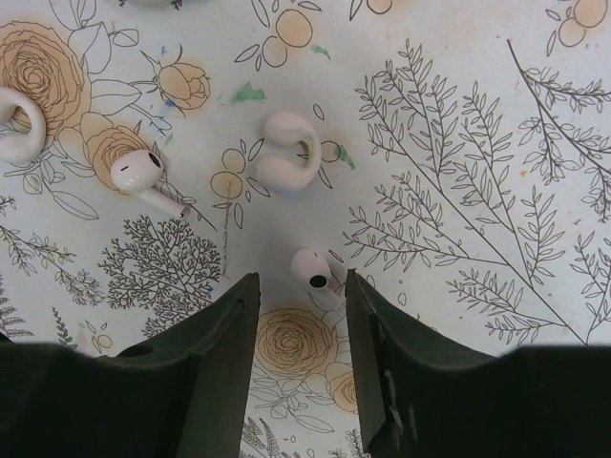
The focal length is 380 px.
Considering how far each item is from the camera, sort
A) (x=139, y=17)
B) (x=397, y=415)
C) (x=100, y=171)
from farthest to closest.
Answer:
(x=100, y=171)
(x=139, y=17)
(x=397, y=415)

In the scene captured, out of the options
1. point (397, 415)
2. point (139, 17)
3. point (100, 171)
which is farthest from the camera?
point (100, 171)

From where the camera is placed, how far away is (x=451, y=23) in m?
0.122

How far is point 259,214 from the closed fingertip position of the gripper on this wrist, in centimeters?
3.2

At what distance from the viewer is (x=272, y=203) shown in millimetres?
149

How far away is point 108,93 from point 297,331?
0.123m

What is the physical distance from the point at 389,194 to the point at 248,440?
0.485ft

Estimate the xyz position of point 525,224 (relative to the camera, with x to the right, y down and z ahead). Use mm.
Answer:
(85, -3, 144)

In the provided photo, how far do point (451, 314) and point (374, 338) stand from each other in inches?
3.50

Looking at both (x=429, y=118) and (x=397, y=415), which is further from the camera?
(x=429, y=118)

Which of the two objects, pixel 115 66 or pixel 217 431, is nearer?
pixel 217 431

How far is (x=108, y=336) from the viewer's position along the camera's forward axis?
17.8cm

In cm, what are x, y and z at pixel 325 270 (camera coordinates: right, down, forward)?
(0.8, 1.5, 14.9)

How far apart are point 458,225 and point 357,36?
7.9cm

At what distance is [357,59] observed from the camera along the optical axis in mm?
128

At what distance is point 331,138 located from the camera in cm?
13.9

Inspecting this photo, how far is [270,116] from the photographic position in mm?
132

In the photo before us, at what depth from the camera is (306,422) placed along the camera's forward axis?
18.8 cm

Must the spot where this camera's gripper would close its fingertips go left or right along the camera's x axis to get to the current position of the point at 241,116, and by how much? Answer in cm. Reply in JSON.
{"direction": "left", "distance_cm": 2.3}

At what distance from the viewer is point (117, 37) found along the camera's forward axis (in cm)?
13.2

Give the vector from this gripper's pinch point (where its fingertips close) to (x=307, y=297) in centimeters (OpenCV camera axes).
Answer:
(0.2, 0.9, 1.3)

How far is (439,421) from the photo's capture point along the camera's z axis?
0.053 meters

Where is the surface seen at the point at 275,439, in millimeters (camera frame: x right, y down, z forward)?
(-16, 107, 194)

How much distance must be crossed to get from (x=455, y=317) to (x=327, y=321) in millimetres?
55

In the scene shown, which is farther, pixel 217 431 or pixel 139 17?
pixel 139 17

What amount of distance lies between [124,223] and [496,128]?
150 millimetres

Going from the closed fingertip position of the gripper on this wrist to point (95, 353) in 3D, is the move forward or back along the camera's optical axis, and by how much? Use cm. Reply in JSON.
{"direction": "forward", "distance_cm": 3.3}
